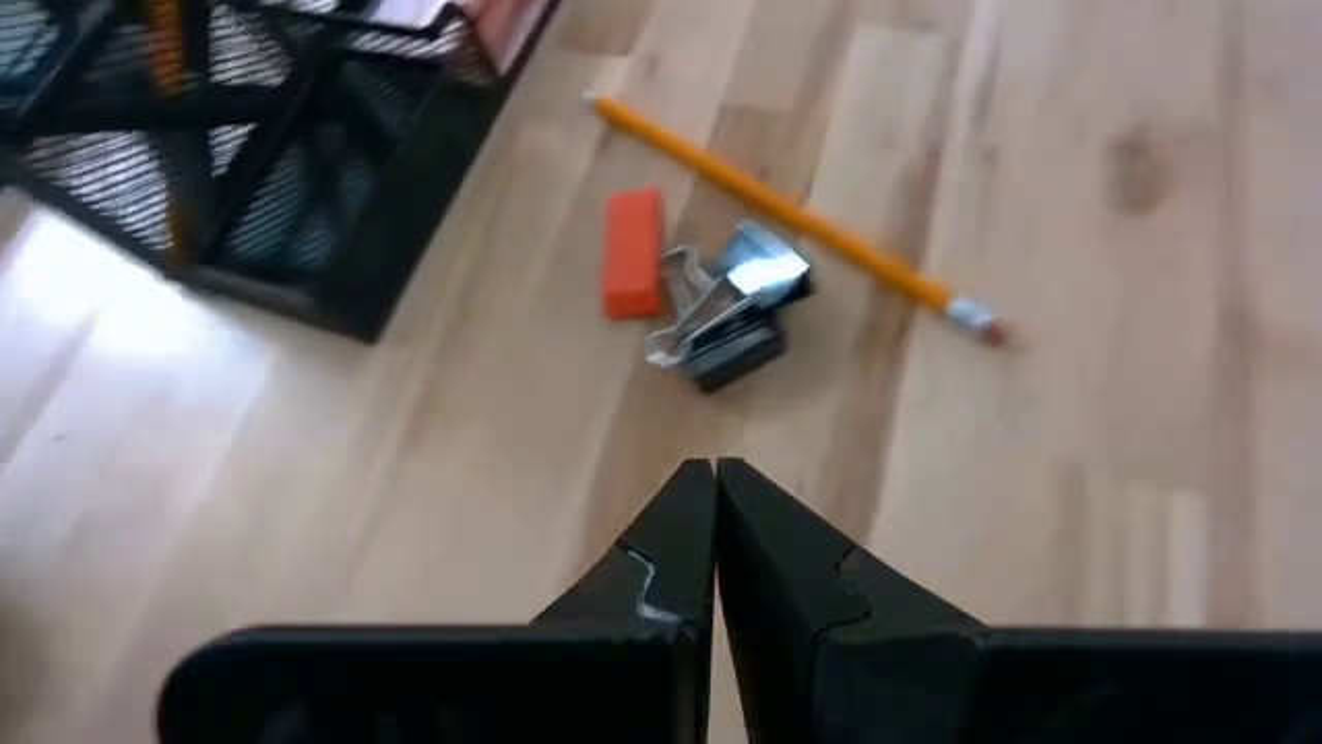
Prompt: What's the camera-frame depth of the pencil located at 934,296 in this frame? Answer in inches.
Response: The range from the camera to the pencil located at 934,296 is 8.2 in.

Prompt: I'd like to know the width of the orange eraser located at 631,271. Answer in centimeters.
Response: To grasp the orange eraser located at 631,271, the gripper must open about 1.9 cm.

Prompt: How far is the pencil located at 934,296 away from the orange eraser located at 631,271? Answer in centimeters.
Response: Measured in 3D, the distance from the pencil located at 934,296 to the orange eraser located at 631,271 is 9.8 cm.

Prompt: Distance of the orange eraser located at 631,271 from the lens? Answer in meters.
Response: The orange eraser located at 631,271 lies at roughly 0.228 m from the camera.

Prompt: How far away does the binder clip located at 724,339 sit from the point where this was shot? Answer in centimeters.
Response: Measured from the camera, the binder clip located at 724,339 is 21.3 cm away.

